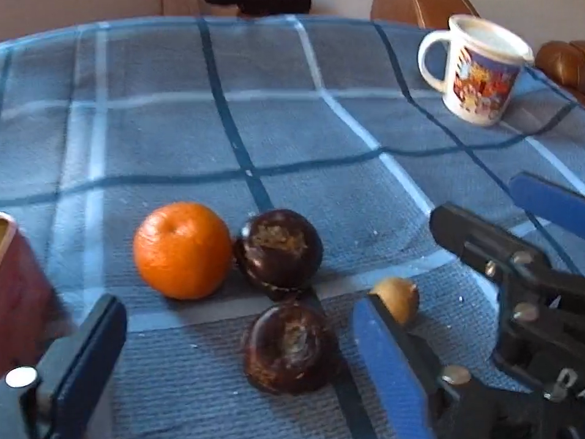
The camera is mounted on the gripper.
In the picture, is the small tan fruit at x=396, y=298 further left or further right than the dark round fruit at x=278, y=252?
Answer:
right
The small tan fruit at x=396, y=298 is where the tin at x=3, y=273 has to end up. Which way does it move, left or right?
Answer:
right
Is the dark round fruit at x=278, y=252 narrow enough to fit between fingers with a 0.03m opening?
Answer:
no
